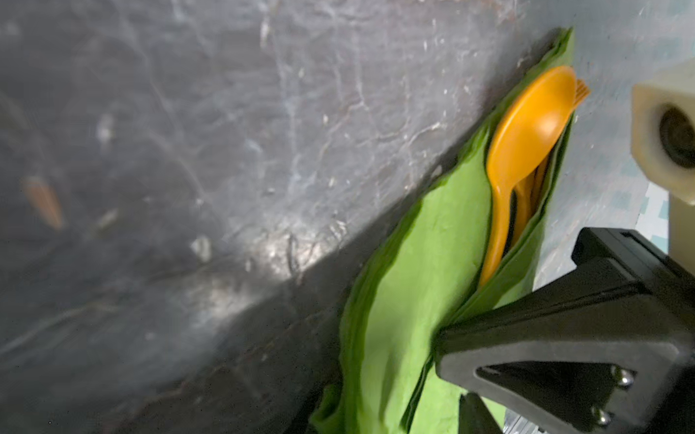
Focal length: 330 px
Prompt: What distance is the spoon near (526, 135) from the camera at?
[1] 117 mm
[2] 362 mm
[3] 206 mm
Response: [1]

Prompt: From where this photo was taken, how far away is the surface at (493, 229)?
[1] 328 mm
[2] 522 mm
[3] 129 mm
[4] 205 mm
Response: [3]

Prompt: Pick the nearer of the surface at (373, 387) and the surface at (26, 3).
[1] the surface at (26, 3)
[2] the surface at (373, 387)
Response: [1]

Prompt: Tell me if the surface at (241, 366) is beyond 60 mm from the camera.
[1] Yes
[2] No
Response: [1]

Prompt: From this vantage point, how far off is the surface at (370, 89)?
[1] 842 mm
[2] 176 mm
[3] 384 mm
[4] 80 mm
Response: [4]

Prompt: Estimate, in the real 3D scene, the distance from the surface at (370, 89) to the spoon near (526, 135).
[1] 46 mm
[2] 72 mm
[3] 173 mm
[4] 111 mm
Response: [2]

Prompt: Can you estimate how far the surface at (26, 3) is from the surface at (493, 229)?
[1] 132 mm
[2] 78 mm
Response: [1]

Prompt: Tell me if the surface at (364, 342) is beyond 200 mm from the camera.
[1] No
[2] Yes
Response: [1]

